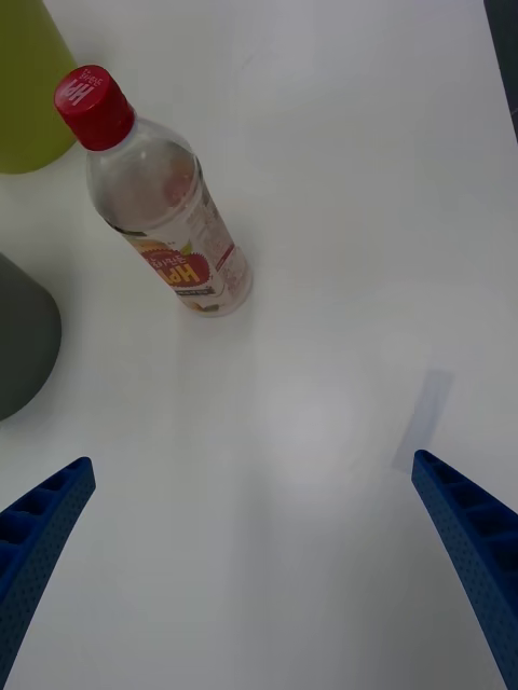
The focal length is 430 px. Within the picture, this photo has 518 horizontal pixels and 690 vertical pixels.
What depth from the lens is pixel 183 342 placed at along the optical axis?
37.8 centimetres

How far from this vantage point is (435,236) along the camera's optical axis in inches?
14.09

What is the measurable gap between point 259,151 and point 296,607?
1.313 feet

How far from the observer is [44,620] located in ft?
1.10

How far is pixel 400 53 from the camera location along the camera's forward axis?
0.42m

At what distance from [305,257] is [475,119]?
201mm

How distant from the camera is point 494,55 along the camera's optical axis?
0.40 metres

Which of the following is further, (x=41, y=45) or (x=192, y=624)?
(x=41, y=45)

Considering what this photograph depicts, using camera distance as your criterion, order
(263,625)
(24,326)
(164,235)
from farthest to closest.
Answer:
(24,326) > (263,625) > (164,235)

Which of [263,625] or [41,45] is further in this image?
[41,45]

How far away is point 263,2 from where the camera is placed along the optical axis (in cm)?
47.7

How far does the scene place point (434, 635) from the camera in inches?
11.05

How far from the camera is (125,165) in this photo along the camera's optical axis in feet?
0.72

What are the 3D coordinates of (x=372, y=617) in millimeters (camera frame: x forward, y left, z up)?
(290, -80, -187)

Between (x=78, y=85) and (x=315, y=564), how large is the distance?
0.33 meters

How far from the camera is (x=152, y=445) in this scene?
14.07 inches

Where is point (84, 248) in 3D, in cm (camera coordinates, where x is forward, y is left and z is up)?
(43.2, 17.7, 10.1)

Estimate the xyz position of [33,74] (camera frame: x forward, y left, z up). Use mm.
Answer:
(405, 215, 263)

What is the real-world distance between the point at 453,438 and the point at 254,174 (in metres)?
0.30

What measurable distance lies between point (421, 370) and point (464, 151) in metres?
0.21

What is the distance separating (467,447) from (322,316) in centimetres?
14.9

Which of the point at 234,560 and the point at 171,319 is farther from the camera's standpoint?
the point at 171,319

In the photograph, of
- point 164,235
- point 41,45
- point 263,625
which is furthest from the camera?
point 41,45
